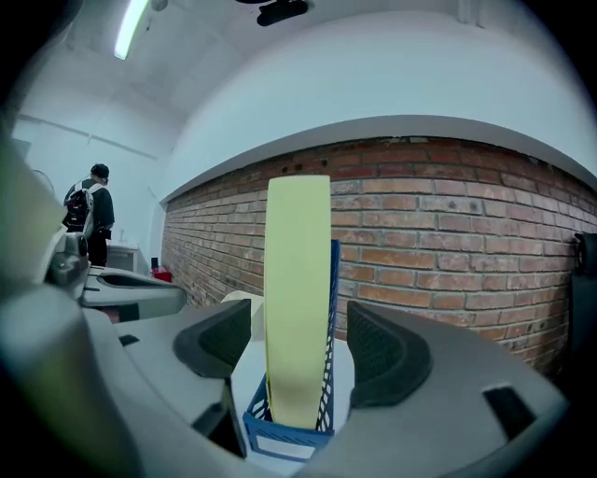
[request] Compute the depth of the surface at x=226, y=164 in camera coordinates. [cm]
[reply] 67.5 cm.
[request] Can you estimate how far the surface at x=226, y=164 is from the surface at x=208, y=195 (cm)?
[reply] 41.7 cm.
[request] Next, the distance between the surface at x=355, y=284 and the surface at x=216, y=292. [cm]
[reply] 81.8 cm.
